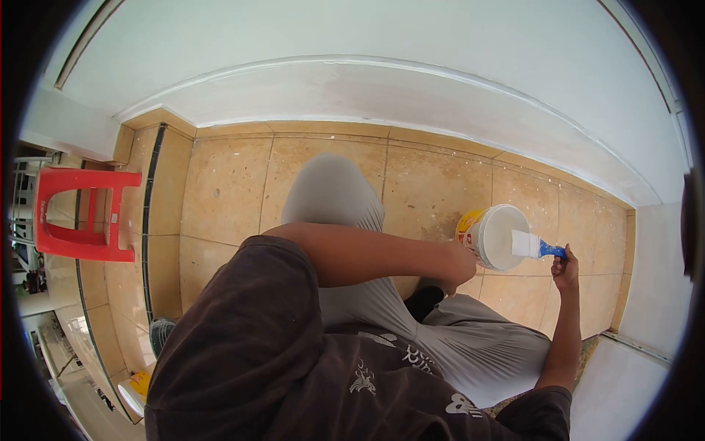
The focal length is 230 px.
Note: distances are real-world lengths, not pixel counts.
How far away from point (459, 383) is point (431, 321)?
21.2 cm

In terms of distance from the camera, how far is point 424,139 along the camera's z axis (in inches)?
28.09

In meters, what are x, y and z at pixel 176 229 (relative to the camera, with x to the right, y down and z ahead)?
(-0.740, 0.020, 0.731)

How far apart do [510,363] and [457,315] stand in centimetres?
20.2

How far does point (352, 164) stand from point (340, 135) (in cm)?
44.1

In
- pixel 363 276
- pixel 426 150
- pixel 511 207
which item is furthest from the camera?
pixel 426 150

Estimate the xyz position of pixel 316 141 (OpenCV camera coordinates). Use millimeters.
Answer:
(-127, -287, 733)

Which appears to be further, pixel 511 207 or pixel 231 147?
pixel 231 147

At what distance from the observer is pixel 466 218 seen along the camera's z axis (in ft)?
2.14

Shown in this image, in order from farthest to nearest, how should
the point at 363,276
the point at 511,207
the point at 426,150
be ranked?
the point at 426,150, the point at 511,207, the point at 363,276

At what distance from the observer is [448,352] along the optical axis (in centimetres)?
34.0

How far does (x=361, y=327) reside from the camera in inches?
13.14

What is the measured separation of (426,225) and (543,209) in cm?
55.5

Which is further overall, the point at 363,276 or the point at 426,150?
the point at 426,150

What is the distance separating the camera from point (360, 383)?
178mm

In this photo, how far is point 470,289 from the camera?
705mm

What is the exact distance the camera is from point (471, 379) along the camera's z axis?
1.014 ft

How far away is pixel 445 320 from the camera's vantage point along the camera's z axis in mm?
501

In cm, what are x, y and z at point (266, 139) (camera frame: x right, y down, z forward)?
(-31.7, -31.0, 73.3)

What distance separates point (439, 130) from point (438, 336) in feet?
1.82

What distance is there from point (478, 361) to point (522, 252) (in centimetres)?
27.9

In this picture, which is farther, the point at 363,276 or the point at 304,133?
the point at 304,133

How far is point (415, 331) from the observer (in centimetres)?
35.2
